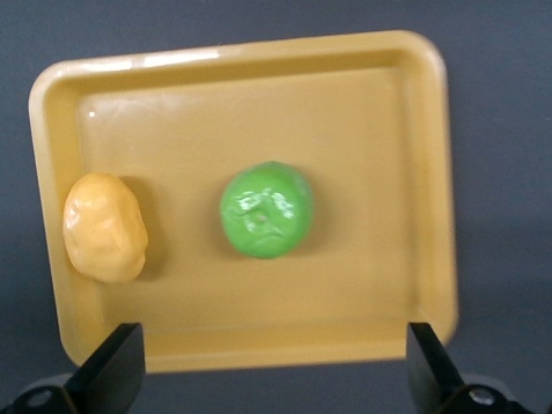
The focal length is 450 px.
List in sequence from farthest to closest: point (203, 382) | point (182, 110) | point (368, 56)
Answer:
point (203, 382)
point (182, 110)
point (368, 56)

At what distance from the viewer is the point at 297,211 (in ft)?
1.05

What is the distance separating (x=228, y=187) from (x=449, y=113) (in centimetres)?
19.2

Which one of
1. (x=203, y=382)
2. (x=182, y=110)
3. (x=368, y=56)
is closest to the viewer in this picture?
(x=368, y=56)

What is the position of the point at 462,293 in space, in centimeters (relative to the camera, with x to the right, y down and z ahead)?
(16.2, 7.5, 38.5)

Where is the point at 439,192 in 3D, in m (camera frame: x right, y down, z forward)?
(0.128, -0.011, 0.347)

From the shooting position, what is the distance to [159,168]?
0.39m

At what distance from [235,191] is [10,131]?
0.22 meters

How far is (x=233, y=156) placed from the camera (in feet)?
1.24

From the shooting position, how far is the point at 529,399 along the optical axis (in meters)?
0.40

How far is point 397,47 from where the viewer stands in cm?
33.2

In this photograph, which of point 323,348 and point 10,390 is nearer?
point 323,348

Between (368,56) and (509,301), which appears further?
(509,301)

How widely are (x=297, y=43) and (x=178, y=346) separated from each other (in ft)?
0.89

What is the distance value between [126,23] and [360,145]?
21.9cm

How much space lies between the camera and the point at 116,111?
380mm

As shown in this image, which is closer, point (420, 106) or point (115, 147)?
point (420, 106)

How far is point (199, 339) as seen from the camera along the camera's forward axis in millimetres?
401

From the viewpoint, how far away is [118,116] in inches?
14.96

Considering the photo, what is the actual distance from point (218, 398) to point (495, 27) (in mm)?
400

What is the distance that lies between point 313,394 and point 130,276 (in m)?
0.19

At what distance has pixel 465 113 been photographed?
0.36 meters

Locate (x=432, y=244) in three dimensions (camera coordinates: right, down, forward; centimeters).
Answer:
(12.6, 3.0, 35.8)
